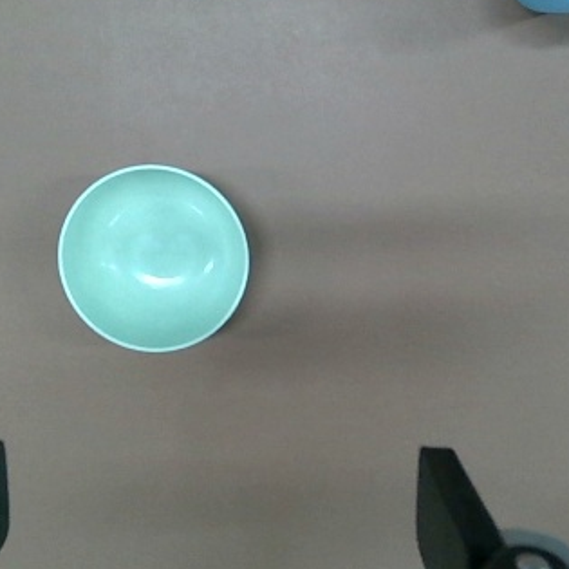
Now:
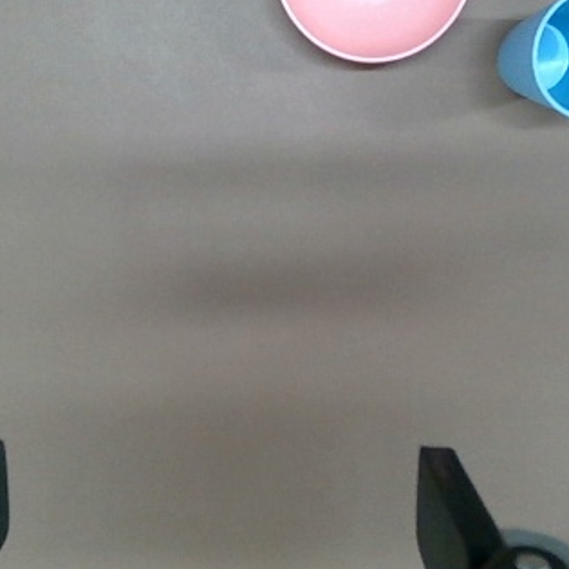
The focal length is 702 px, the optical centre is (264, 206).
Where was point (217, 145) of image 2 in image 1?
[224, 72]
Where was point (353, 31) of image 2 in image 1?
out of view
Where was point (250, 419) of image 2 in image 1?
[263, 361]
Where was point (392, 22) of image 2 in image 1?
out of view
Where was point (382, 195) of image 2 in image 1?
[394, 121]
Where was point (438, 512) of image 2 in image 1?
on the gripper
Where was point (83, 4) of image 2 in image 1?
out of view
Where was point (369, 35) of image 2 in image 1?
out of view
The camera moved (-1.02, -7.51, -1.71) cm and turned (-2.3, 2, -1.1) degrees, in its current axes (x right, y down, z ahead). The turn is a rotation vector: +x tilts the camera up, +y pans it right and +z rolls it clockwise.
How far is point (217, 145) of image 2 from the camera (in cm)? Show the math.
Same point in image 1: (224, 72)
Lens distortion: small
Corrected for the turn = (224, 72) rotated by (2.3, -2, 1.1) degrees = (202, 41)
Disparity in y = 41 - 145 = -104 px
Pixels from centre = 41 - 206 = -165 px
Depth = (focal length * move down - pixels from centre * move ahead) / disparity = (702 * (-7.51) - (-165) * (-1.71)) / (-104) = (-5272.02 - 282.15) / (-104) = -5554.17 / (-104) = 53.4 cm
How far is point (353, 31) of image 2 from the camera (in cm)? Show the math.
Same point in image 1: out of view, so can't triangulate
Estimated depth: about 49.8 cm
